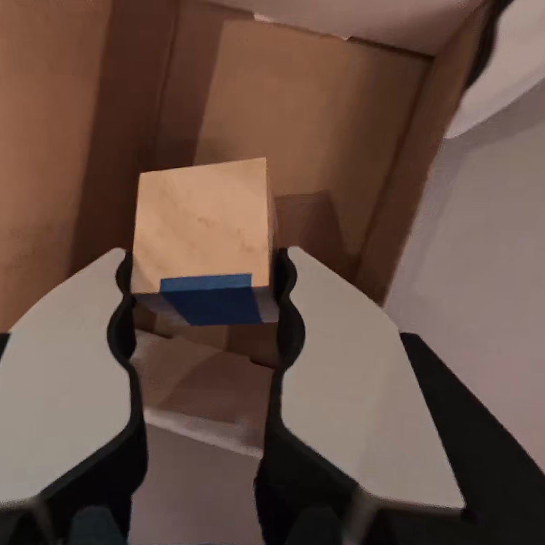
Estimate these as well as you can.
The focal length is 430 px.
the spot at pixel column 291, row 336 further than 20 cm from cam
Yes or no?
No
Which has the larger distance to the camera, the spot at pixel column 386, row 206 or the spot at pixel column 15, row 45?
The spot at pixel column 386, row 206
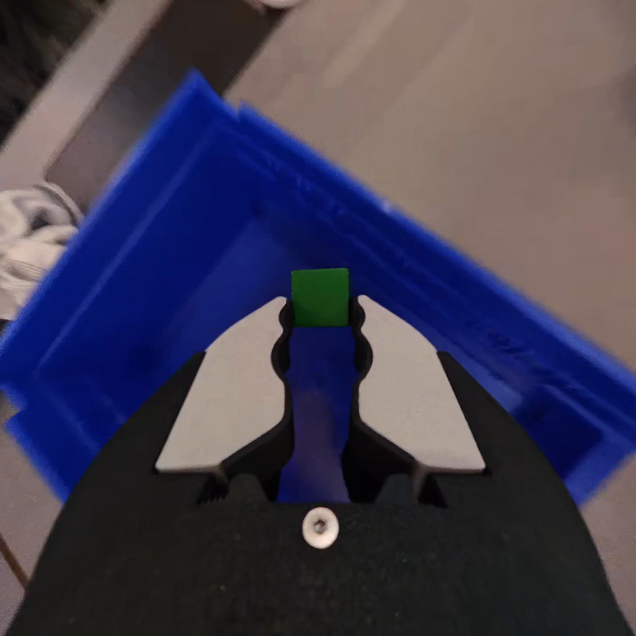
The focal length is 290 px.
the spot at pixel column 273, row 386 further than 6 cm from cam
Yes or no?
Yes
Which has the larger distance to the camera, the spot at pixel column 58, row 173 or the spot at pixel column 174, row 326?
The spot at pixel column 58, row 173
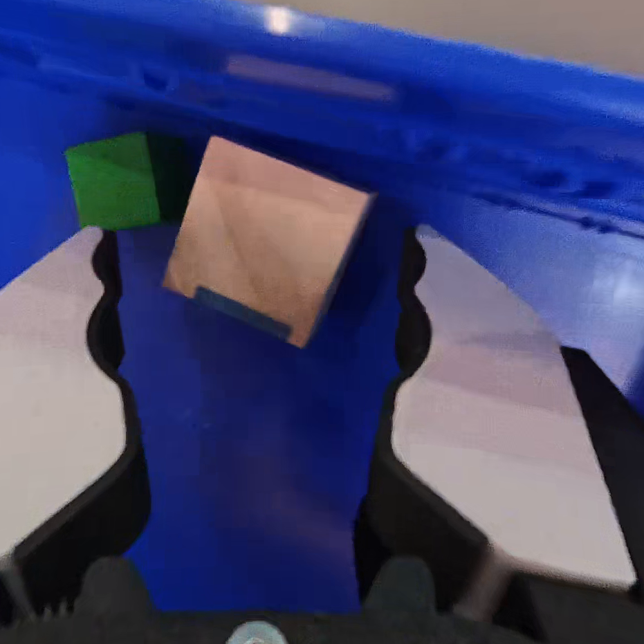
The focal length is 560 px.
the spot at pixel column 388, row 144 further than 4.9 cm from cam
Yes or no?
Yes
Which has the larger distance to the camera, the spot at pixel column 547, row 182 or the spot at pixel column 520, row 29?
The spot at pixel column 520, row 29
